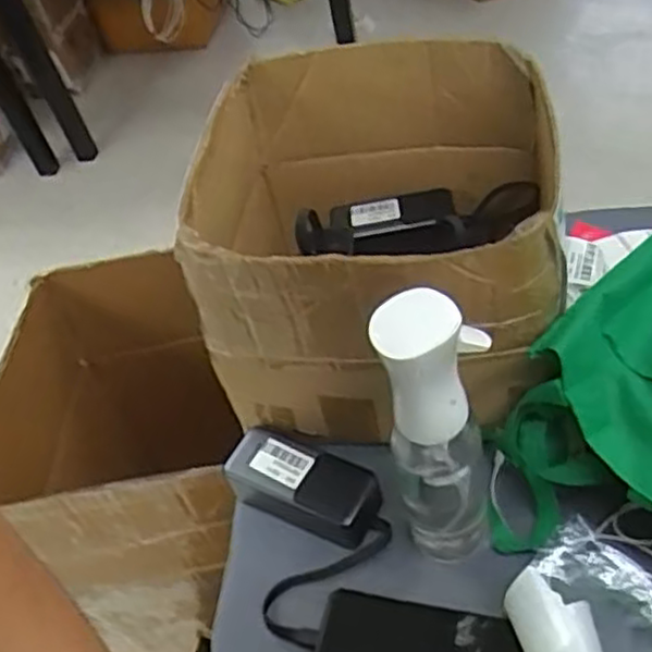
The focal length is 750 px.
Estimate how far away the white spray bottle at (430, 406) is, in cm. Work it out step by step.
Opposite edges: (418, 287), (471, 555)
True size ≈ 19.8 cm
Size in the image = √((471 - 418)² + (555 - 287)²) = 273 px
Depth = focal length × true size / size in the image = 750 × 19.8 / 273 = 54.4 cm
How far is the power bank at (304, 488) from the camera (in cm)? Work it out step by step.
Opposite edges: (231, 453), (379, 518)
True size ≈ 14.0 cm
Size in the image = √((379 - 231)² + (518 - 453)²) = 162 px
Depth = focal length × true size / size in the image = 750 × 14.0 / 162 = 64.8 cm
